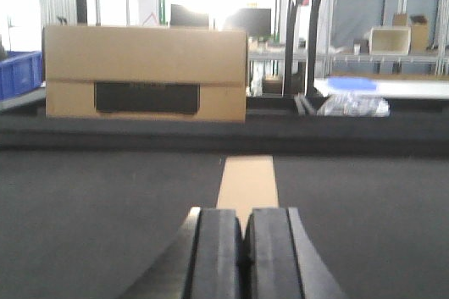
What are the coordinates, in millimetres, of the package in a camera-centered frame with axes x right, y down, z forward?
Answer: (-255, -104, 981)
